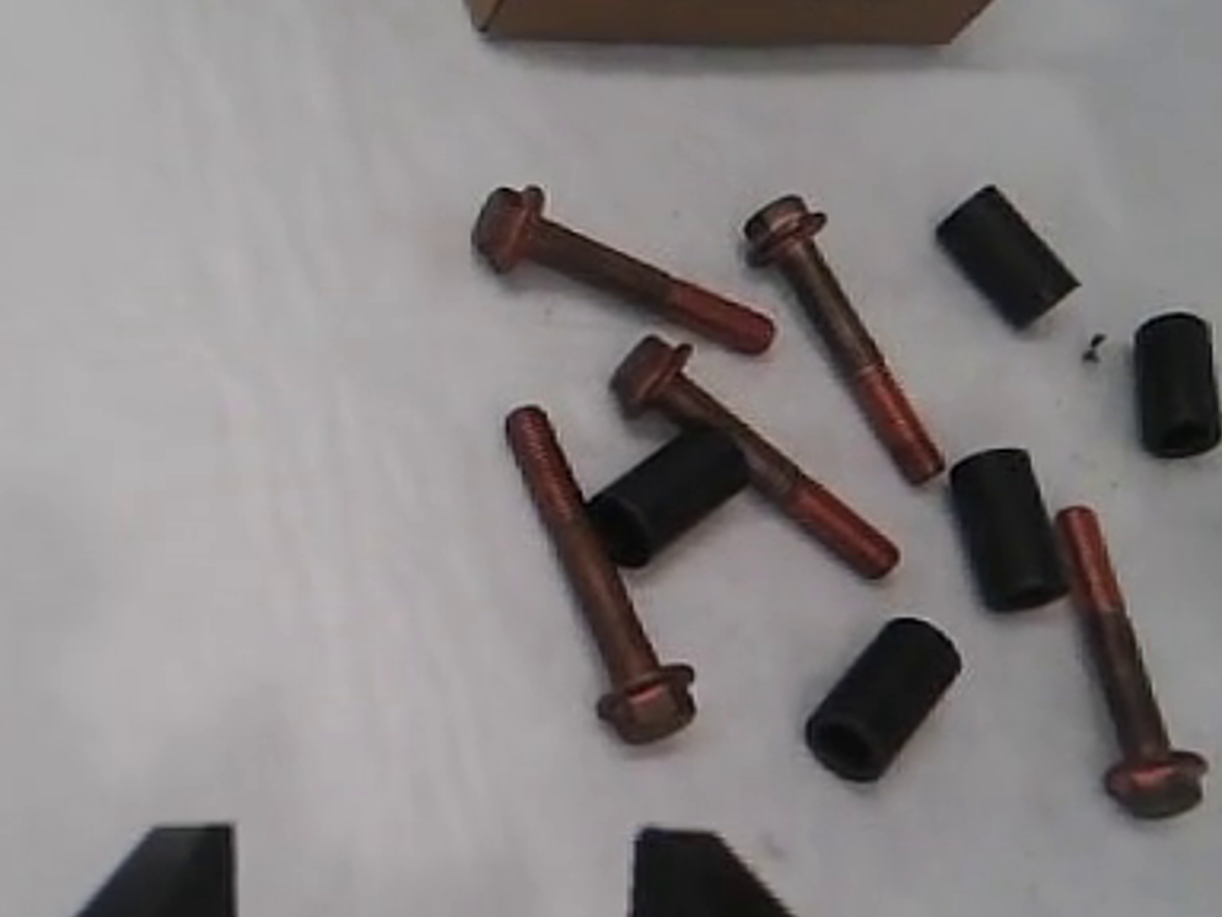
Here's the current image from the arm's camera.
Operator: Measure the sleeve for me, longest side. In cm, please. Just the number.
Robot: 4
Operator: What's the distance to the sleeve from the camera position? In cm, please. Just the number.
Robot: 40
